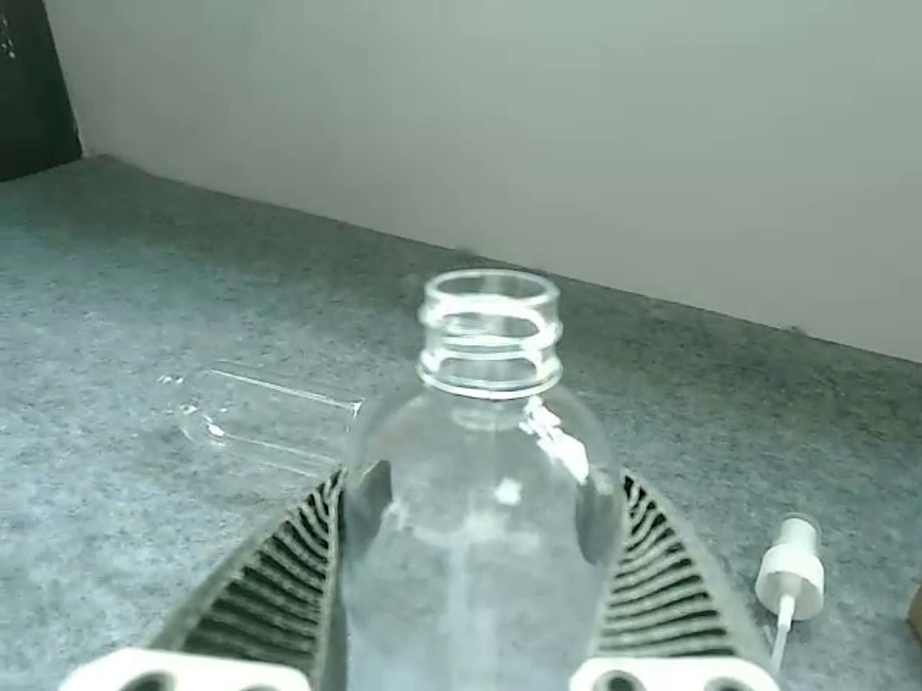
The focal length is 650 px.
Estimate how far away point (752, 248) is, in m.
0.426
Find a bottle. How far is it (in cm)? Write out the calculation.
Location: (484, 503)
Edges: (347, 480), (620, 480)
Span in pixels = 620 − 347 = 273 px
True span ≈ 4.4 cm
Depth = focal length × true span ÷ span in pixels = 650 × 4.4 ÷ 273 = 10.5 cm
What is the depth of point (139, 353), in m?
0.388
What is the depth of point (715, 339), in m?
0.423
